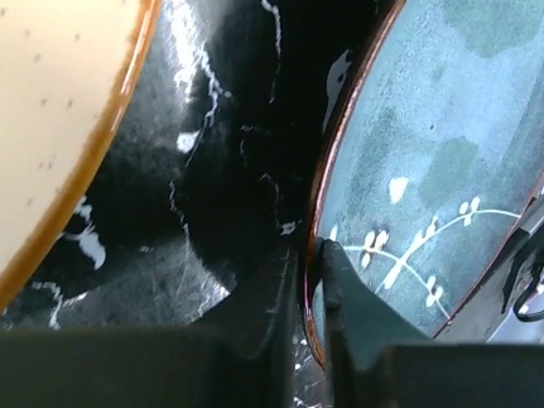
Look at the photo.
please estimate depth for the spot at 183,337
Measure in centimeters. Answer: It's about 4.1 centimeters away.
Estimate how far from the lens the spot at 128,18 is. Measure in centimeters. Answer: Approximately 6.8 centimeters.
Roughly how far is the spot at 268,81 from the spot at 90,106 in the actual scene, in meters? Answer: About 0.068 meters apart.
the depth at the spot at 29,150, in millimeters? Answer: Approximately 72 millimeters.
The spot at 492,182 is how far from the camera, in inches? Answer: The depth is 9.9 inches.
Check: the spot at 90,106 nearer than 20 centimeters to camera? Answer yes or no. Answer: yes
